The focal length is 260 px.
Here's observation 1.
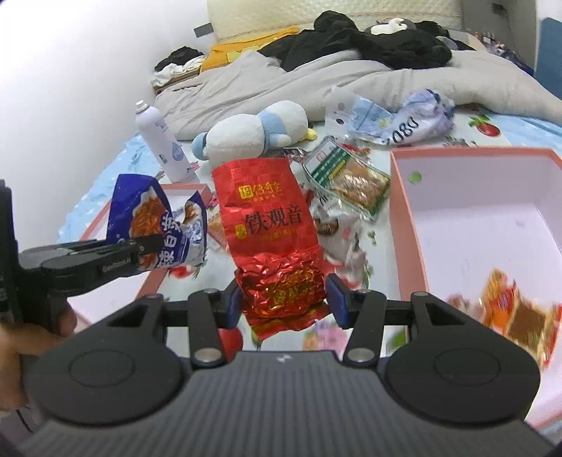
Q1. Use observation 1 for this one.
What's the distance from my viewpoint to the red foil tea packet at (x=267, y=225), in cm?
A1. 13.3

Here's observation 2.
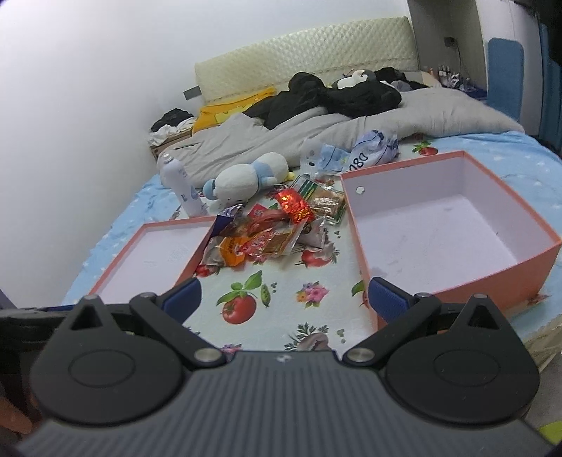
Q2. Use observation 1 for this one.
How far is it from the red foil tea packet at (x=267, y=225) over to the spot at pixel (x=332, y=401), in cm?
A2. 9.9

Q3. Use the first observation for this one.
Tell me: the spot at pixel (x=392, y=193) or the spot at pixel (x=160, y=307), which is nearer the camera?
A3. spot at pixel (x=160, y=307)

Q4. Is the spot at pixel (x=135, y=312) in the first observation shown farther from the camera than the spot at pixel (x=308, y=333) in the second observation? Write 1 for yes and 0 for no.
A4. 0

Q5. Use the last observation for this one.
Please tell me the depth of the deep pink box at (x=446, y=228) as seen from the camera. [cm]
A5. 47.4

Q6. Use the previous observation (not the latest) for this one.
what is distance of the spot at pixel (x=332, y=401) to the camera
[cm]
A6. 4.1

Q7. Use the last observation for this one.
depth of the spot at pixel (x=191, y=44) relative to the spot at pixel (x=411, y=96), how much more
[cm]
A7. 80.4

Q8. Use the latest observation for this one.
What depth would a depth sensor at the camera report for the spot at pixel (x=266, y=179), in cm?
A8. 75.4

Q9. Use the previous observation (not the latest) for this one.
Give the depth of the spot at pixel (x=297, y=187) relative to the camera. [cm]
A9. 14.6

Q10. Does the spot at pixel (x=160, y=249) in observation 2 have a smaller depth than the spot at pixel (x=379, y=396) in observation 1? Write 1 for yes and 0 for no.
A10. 0

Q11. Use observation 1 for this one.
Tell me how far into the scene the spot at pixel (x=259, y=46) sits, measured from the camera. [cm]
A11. 137.6

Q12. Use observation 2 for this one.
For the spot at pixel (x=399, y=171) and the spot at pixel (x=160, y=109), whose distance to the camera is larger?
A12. spot at pixel (x=160, y=109)

